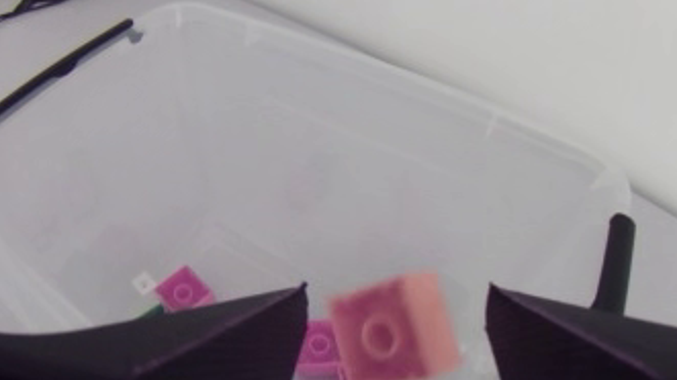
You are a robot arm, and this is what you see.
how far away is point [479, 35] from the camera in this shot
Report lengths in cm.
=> About 45.9 centimetres
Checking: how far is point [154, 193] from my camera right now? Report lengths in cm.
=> About 30.9 centimetres
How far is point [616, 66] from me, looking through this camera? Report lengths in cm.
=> About 37.5 centimetres
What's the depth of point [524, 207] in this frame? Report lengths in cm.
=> About 21.7 centimetres
